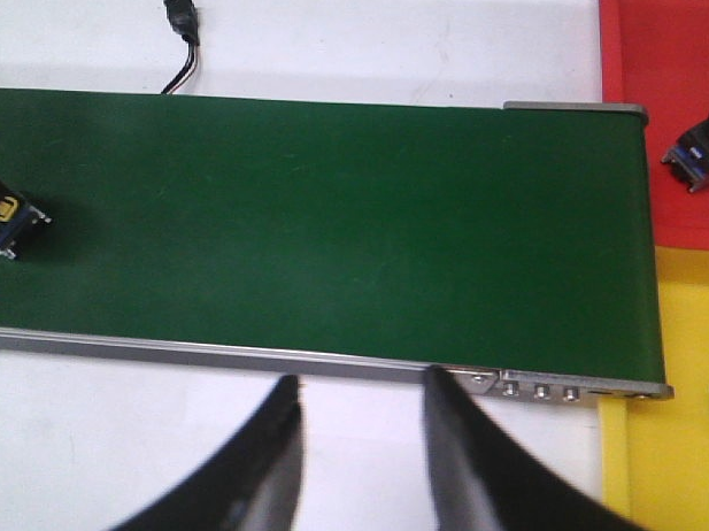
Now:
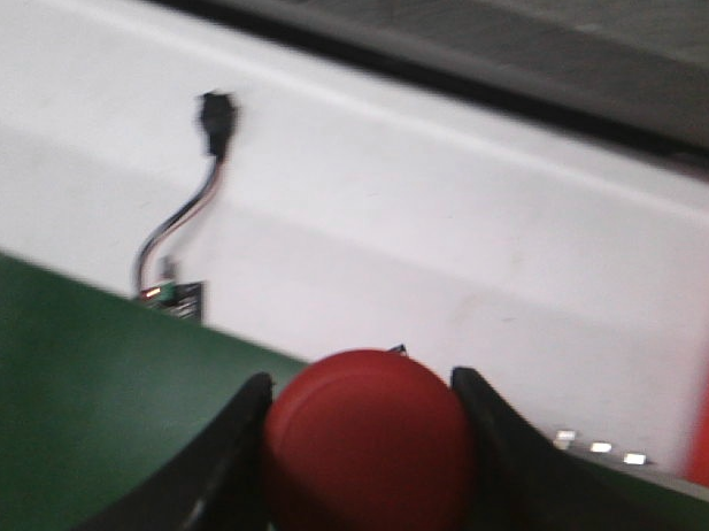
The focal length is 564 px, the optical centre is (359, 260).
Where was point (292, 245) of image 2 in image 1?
[269, 88]
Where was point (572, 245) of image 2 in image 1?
[481, 38]
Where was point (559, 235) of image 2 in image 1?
[469, 33]
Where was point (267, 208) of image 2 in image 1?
[242, 69]
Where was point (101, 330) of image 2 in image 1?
[144, 127]
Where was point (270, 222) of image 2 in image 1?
[247, 77]
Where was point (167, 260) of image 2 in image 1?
hidden
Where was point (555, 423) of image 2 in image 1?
hidden
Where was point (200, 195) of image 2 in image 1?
[186, 68]
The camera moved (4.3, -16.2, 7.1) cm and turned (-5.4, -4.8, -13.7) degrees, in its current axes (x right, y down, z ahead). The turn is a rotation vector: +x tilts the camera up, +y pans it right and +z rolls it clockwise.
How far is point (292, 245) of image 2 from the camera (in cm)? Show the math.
Same point in image 1: (269, 88)
Lens distortion: small
With the camera's turn undone = (269, 88) rotated by (5.4, 4.8, 13.7) degrees = (365, 18)
Disparity in y = 18 - 245 = -227 px
Pixels from centre = 18 - 260 = -242 px
Depth = (focal length × move down - pixels from centre × move ahead) / disparity = (564 × (-16.2) - (-242) × 7.1) / (-227) = (-9136.8 - (-1718.2)) / (-227) = -7418.6 / (-227) = 32.7 cm
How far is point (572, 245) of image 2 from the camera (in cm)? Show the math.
Same point in image 1: (481, 38)
Lens distortion: small
With the camera's turn undone = (481, 38) rotated by (5.4, 4.8, 13.7) degrees = (597, 12)
Disparity in y = 12 - 245 = -233 px
Pixels from centre = 12 - 260 = -248 px
Depth = (focal length × move down - pixels from centre × move ahead) / disparity = (564 × (-16.2) - (-248) × 7.1) / (-233) = (-9136.8 - (-1760.8)) / (-233) = -7376 / (-233) = 31.7 cm
